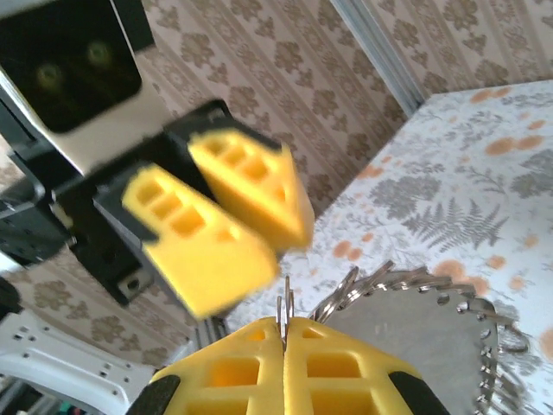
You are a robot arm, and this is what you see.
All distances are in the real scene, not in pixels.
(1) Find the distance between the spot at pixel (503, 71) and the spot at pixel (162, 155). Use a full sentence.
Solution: From the spot at pixel (503, 71) to the spot at pixel (162, 155) it is 696 mm.
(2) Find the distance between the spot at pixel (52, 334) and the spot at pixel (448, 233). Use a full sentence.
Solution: From the spot at pixel (52, 334) to the spot at pixel (448, 233) it is 542 mm.
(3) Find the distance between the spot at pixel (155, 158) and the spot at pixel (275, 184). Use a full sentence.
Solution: From the spot at pixel (155, 158) to the spot at pixel (275, 184) it is 62 mm.
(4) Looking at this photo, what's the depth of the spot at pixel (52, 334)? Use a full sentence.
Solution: The distance between the camera and the spot at pixel (52, 334) comes out to 413 mm.
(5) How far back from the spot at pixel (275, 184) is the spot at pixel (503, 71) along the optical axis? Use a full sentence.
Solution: The spot at pixel (503, 71) is farther from the camera than the spot at pixel (275, 184) by 498 mm.
